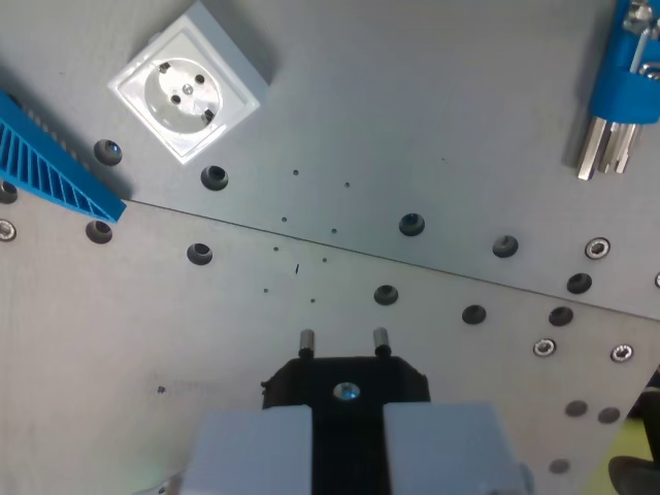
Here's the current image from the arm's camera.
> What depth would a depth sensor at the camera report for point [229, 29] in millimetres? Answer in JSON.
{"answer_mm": 378}
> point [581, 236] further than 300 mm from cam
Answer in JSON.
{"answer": true}
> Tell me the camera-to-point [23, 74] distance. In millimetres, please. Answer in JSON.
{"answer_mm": 391}
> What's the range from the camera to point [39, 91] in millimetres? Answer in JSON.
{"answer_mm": 396}
